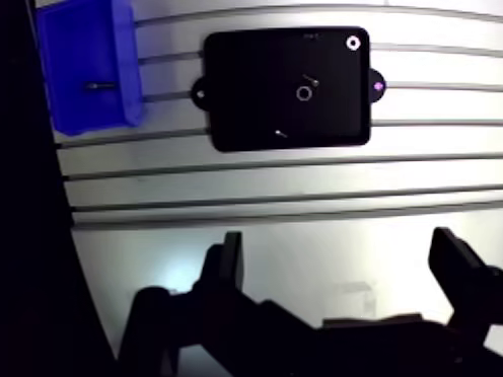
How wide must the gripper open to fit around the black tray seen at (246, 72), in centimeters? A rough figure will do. 15 cm.
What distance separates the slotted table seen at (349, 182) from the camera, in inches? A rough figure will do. 21 in.
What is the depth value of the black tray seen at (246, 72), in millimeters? 462 mm.
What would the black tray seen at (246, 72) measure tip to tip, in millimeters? 241 mm.
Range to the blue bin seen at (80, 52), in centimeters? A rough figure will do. 45 cm.
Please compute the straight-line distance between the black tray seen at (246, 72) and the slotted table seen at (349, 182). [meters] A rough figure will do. 0.20 m.
